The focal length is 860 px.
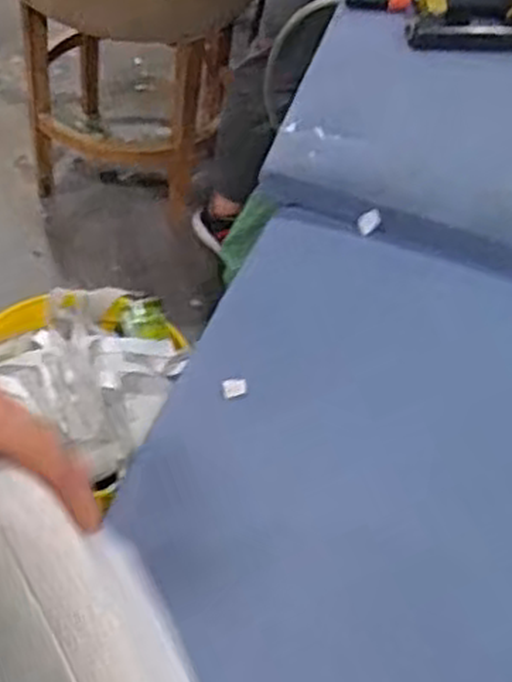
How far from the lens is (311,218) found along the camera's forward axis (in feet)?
2.728

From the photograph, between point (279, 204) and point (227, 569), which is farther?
point (279, 204)

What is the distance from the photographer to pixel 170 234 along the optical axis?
1.755 meters

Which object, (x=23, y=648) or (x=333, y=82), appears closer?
(x=23, y=648)

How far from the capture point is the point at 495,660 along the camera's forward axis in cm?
58.5

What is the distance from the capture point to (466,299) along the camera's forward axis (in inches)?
29.91

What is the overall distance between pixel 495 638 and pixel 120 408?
605 millimetres

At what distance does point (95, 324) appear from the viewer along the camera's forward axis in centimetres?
121.6

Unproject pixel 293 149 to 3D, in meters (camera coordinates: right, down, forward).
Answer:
(0.037, -0.191, 0.845)

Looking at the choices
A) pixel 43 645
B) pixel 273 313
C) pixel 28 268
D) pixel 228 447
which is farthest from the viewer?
pixel 28 268

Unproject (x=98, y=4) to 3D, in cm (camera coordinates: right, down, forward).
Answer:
(-26.0, -55.4, 137.4)

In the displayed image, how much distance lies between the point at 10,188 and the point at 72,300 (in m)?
0.769

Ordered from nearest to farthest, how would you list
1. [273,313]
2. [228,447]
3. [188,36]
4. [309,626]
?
[309,626]
[228,447]
[273,313]
[188,36]

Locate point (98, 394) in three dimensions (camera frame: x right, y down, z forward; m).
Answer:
(-0.198, 0.066, 1.068)

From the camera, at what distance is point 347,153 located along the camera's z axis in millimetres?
847

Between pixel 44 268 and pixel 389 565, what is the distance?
132.1 cm

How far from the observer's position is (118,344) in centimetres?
111.8

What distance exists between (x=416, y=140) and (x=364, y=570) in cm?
44.7

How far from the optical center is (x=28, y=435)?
0.391 m

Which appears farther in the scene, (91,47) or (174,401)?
(91,47)

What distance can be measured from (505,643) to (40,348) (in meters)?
0.737

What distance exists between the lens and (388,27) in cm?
96.1

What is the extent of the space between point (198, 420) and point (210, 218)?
1.042 metres
